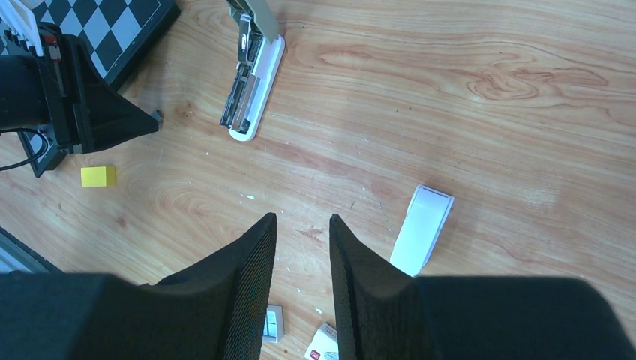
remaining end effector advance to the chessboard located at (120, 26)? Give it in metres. 0.282 metres
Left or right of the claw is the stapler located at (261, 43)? left
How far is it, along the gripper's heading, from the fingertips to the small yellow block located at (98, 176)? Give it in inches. 7.0 inches
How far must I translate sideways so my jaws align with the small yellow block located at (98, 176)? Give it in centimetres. 26.5 centimetres to the left
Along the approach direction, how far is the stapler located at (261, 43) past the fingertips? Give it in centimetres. 18.8 centimetres
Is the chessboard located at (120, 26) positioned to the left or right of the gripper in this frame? left
